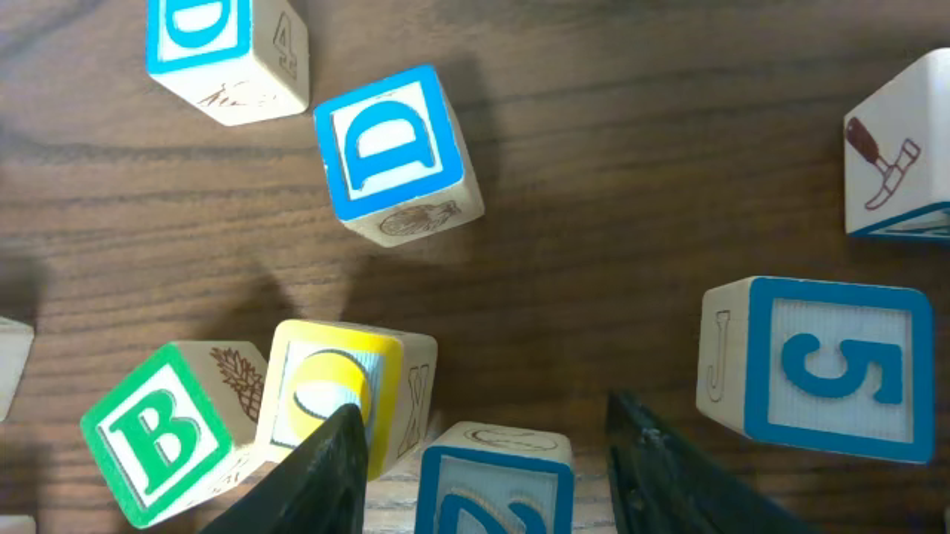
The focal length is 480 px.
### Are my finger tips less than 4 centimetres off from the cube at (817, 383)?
No.

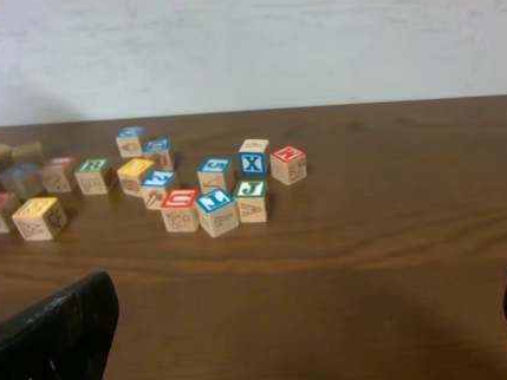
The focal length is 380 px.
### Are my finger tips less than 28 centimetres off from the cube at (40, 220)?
No.

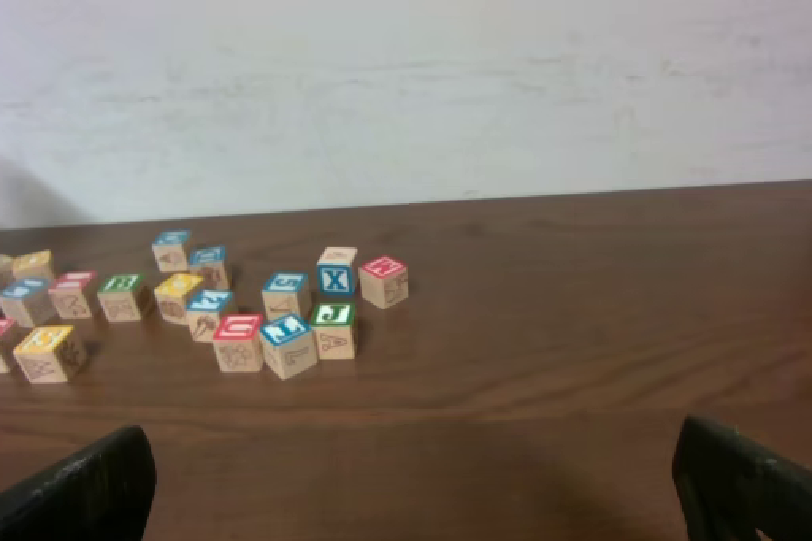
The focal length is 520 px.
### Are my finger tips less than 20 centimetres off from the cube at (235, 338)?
No.

